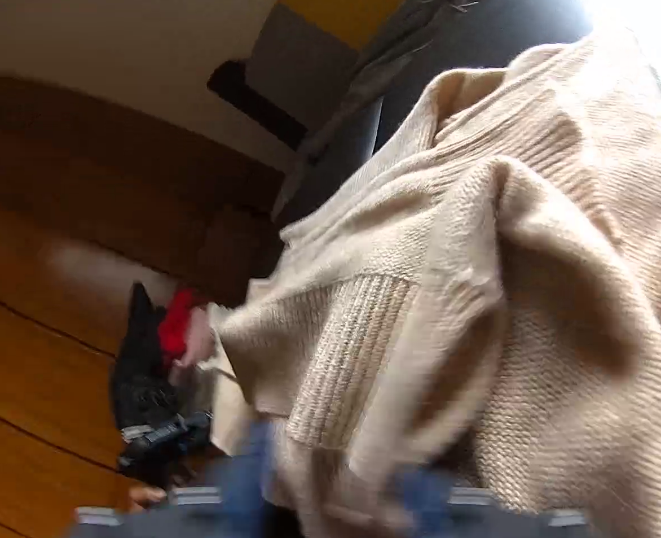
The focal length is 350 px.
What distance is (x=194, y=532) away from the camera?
0.199ft

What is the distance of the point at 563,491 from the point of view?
0.063 meters

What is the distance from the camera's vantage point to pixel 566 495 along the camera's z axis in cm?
6.2

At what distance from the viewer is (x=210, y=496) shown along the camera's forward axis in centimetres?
7.4

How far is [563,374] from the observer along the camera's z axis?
8.5cm

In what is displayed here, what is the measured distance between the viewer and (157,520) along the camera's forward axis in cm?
6.2
